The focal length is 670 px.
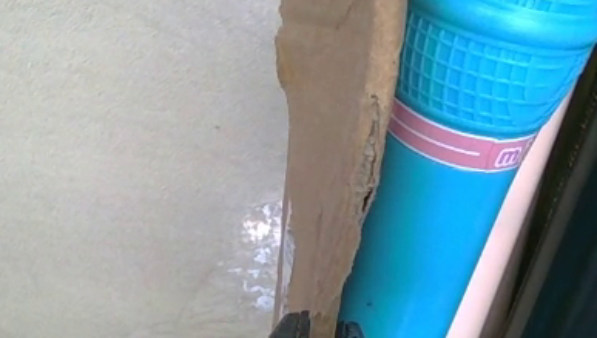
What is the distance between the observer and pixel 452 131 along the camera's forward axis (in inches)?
5.57

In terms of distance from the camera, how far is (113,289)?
0.33 meters

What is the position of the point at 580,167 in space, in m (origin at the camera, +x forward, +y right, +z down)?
(0.180, 0.079, -0.001)

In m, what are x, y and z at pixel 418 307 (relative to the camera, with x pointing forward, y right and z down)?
(0.169, 0.031, 0.036)

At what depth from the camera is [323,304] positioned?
0.420 feet

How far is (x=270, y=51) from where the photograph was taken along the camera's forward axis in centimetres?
28.3

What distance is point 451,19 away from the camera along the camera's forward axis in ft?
0.42

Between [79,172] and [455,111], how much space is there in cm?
21.9

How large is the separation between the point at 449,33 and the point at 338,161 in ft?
0.11

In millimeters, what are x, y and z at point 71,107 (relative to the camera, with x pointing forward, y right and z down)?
(305, -99, -26)

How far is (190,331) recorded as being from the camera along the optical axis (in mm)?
325

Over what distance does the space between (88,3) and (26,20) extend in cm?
2.9

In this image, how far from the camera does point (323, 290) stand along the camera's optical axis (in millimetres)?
129

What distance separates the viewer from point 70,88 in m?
0.30

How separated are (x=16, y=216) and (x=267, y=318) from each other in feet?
0.42

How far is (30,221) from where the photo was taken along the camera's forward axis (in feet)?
1.06
